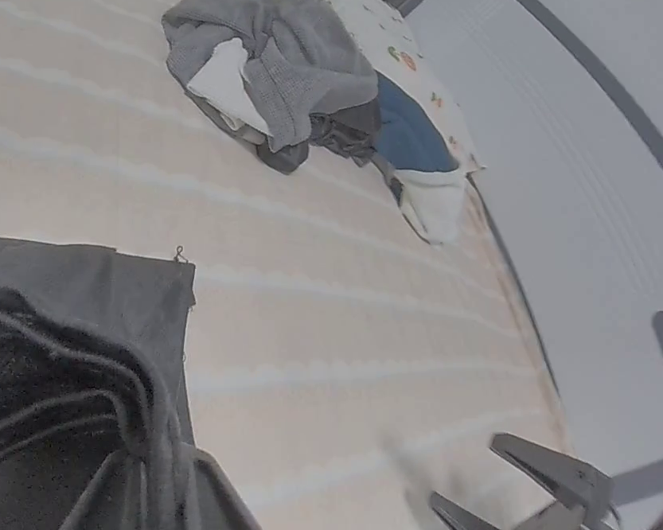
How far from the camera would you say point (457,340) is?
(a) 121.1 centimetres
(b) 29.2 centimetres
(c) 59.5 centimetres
(c)
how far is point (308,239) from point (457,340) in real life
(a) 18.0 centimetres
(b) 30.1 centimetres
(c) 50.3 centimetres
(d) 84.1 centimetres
(b)
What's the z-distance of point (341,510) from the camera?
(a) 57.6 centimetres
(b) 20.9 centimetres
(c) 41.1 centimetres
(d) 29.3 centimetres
(d)
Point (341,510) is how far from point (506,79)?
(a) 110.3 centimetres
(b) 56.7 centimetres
(a)
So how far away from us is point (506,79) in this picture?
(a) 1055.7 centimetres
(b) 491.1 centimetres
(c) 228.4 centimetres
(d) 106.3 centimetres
(d)
